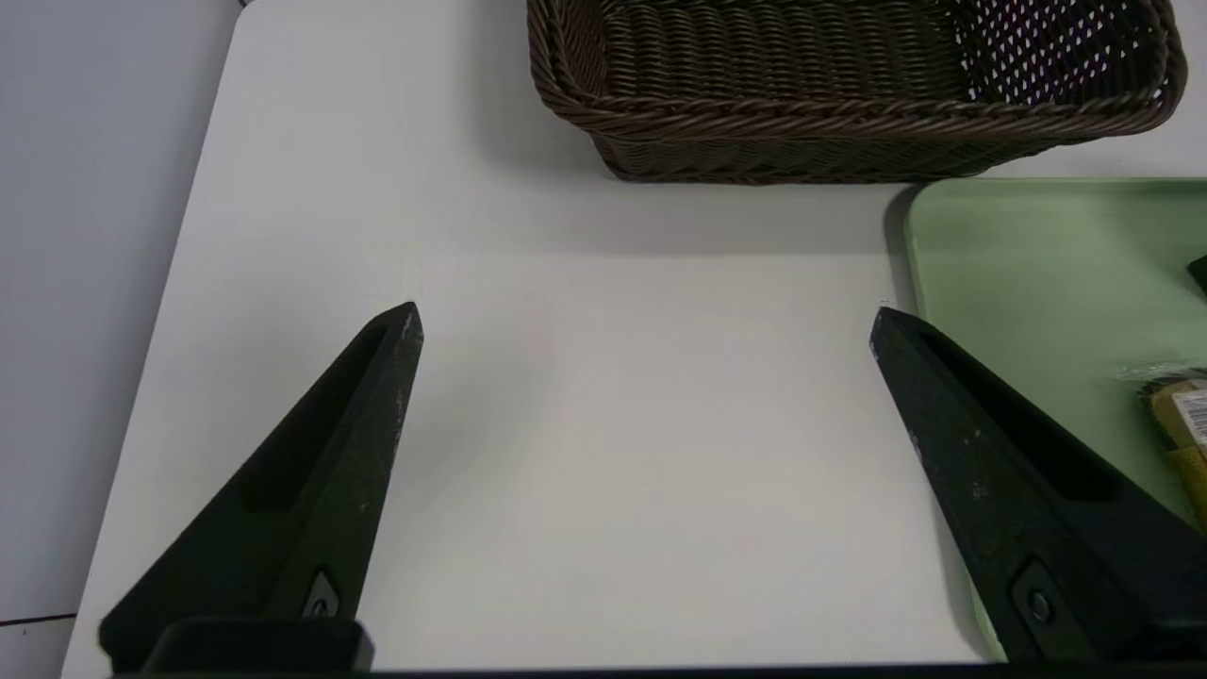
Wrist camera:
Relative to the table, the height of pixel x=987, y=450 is 0.225 metres.
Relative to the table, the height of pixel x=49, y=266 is 0.060 metres.
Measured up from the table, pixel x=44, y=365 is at 0.044 metres.
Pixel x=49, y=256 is 0.061 metres above the table.
